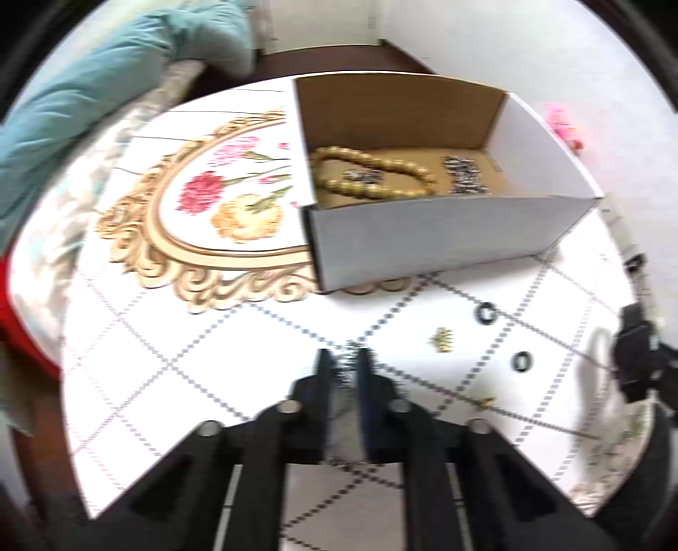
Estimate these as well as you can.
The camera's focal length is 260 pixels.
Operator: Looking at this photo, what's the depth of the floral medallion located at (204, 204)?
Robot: Approximately 17.2 cm.
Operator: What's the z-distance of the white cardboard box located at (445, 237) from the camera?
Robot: The depth is 11.2 cm.
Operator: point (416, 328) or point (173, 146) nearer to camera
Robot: Point (416, 328) is in front.
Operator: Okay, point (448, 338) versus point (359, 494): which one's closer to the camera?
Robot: Point (359, 494) is in front.
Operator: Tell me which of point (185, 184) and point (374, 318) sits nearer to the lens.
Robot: That's point (374, 318).
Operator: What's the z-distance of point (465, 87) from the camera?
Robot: 13.7 cm from the camera.
